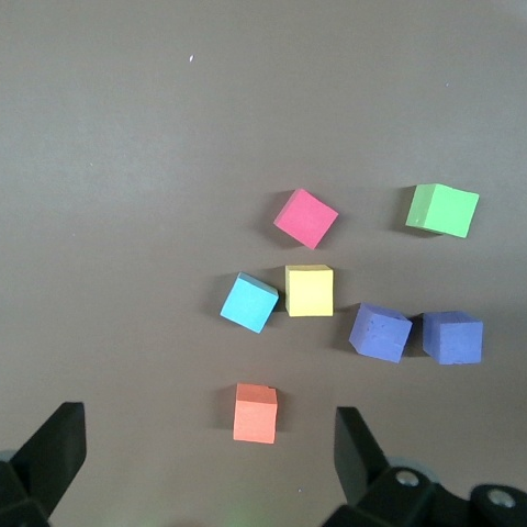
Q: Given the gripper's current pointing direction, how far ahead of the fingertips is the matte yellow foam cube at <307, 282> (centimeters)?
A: Roughly 41.8 centimeters ahead of the tips.
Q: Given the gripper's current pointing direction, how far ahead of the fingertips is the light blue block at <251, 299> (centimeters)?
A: Roughly 42.2 centimeters ahead of the tips.
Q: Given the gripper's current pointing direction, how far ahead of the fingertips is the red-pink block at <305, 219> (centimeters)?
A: Roughly 41.5 centimeters ahead of the tips.
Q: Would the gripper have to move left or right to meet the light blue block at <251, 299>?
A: Right.
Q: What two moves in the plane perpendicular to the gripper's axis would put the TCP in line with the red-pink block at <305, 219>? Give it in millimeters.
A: Move the gripper 101 millimeters to the right and 92 millimeters up.
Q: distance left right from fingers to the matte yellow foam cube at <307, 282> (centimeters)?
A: 10.6 centimeters to the right or so.
